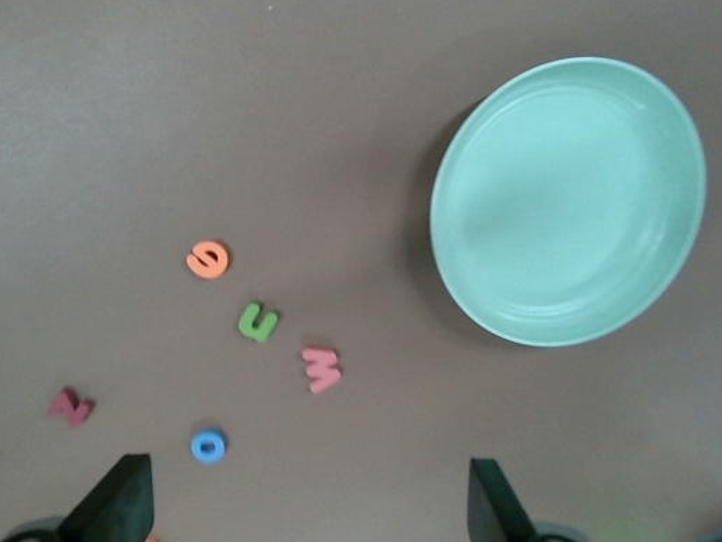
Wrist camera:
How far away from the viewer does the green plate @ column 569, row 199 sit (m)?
0.389 meters
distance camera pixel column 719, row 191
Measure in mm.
408 millimeters
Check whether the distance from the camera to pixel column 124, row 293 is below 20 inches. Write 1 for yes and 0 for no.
1
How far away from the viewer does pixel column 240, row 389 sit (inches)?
15.9 inches
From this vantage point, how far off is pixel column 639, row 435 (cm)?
46.4 centimeters
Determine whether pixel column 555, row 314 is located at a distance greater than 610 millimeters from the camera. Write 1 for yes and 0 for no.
0
